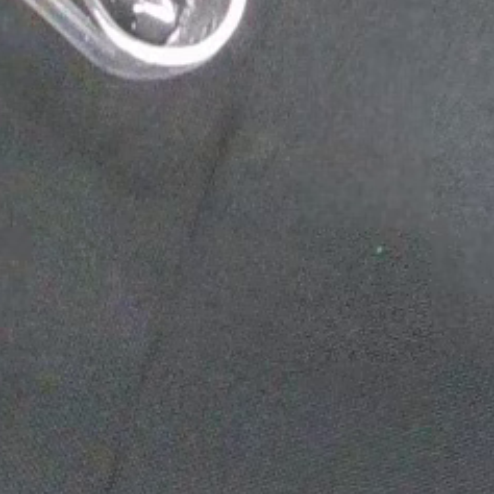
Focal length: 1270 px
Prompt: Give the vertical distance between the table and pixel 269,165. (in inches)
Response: approx. 0.0 in

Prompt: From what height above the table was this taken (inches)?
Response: approx. 8.8 in

